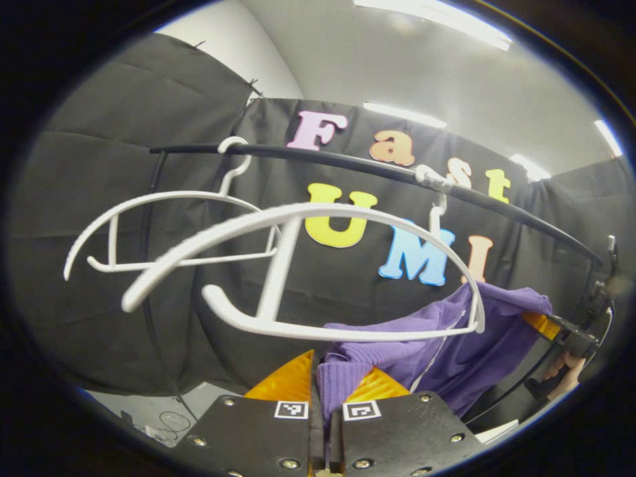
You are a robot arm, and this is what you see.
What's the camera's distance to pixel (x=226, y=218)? ~1.076 meters.
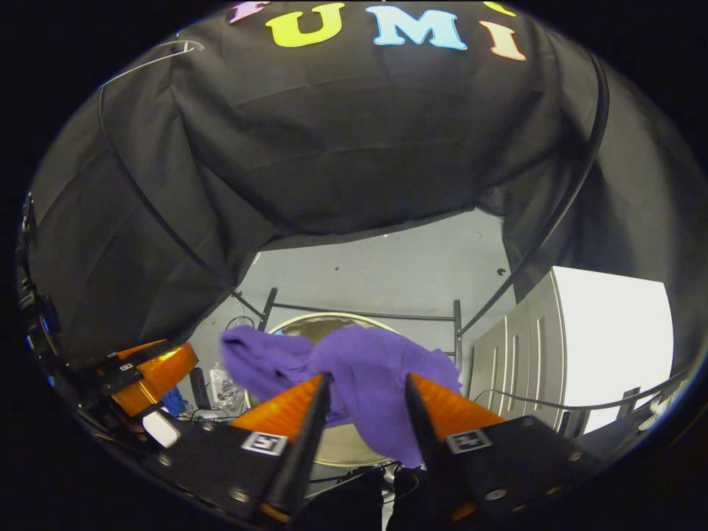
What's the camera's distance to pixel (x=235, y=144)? ~0.767 meters.
